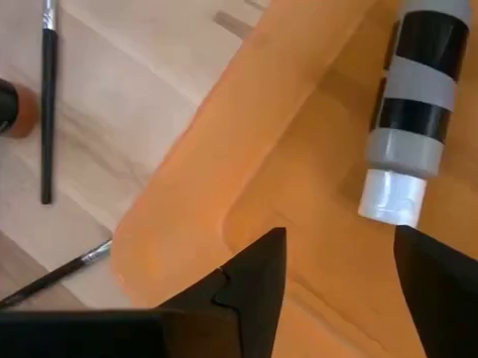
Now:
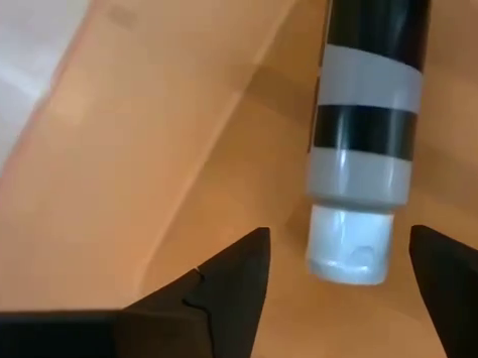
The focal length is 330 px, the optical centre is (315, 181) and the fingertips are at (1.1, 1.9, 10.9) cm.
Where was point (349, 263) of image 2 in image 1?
[394, 209]
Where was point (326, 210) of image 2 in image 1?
[378, 171]
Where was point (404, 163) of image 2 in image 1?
[439, 144]
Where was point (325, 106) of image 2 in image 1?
[388, 98]
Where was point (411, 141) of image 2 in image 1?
[445, 130]
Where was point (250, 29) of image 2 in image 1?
[326, 39]
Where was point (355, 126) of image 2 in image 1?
[404, 115]
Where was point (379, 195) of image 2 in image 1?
[418, 164]
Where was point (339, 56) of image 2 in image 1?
[401, 64]
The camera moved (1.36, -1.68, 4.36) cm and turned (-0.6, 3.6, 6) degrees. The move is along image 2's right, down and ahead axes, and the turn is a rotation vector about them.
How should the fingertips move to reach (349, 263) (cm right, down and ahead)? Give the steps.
Match in image 1: (394, 209)
Lens distortion: small
With the camera's turn undone = (394, 209) rotated by (0.6, -3.6, -6) degrees = (375, 198)
Shift in y = 198 − 263 = -65 px
Pixels from centre = 198 − 181 = 17 px
Depth = (focal length × move down − pixels from centre × move ahead) / shift = (330 × (-1.68) − 17 × 4.36) / (-65) = (-554.4 − 74.12) / (-65) = -628.52 / (-65) = 9.7 cm
Right of the camera = (x − centre x) × depth / focal length = (349 − 315) × 9.7 / 330 = 1.0 cm
Down from the camera = (y − centre y) × depth / focal length = (263 − 181) × 9.7 / 330 = 2.4 cm
Offset = (right, down, depth) − fingertips = (1.0, 2.4, 9.7) − (1.1, 1.9, 10.9) = (-0.1, 0.5, -1.2) cm
Would the fingertips close on that exact spot? yes
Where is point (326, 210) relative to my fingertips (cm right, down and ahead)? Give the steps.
Match in image 1: (378, 171)
Lens distortion: small
With the camera's turn undone = (378, 171) rotated by (0.6, -3.6, -6) degrees = (355, 162)
Shift in y = 162 − 210 = -48 px
Pixels from centre = 162 − 181 = -19 px
Depth = (focal length × move down − pixels from centre × move ahead) / shift = (330 × (-1.68) − (-19) × 4.36) / (-48) = (-554.4 − (-82.84)) / (-48) = -471.56 / (-48) = 9.8 cm
Right of the camera = (x − centre x) × depth / focal length = (326 − 315) × 9.8 / 330 = 0.3 cm
Down from the camera = (y − centre y) × depth / focal length = (210 − 181) × 9.8 / 330 = 0.9 cm
Offset = (right, down, depth) − fingertips = (0.3, 0.9, 9.8) − (1.1, 1.9, 10.9) = (-0.8, -1.0, -1.1) cm
Would the fingertips close on that exact spot? maybe
